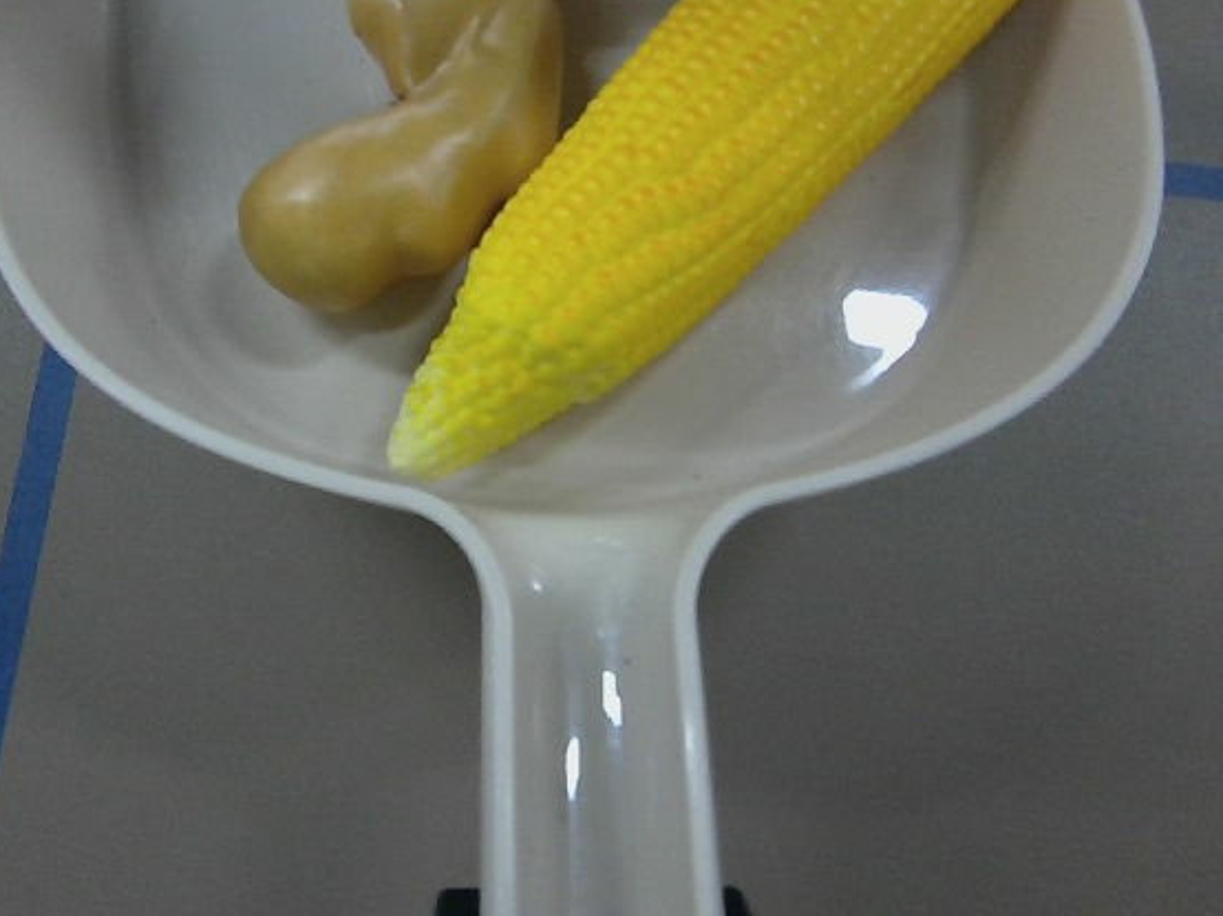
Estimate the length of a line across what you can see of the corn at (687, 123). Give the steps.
Real size ~ 5.0 cm
Opposite edges: (626, 63), (795, 229)
Size in the image = sqrt((795 - 626)**2 + (229 - 63)**2) = 237 px
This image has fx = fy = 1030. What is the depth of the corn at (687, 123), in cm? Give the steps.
Distance = focal length * real size / size in the image = 1030 * 5.0 / 237 = 21.7 cm
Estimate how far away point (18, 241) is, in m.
0.183
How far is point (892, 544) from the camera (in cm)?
26.0
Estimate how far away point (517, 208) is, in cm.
20.9
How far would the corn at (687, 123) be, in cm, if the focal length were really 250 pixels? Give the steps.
Distance = focal length * real size / size in the image = 250 * 5.0 / 237 = 5.3 cm
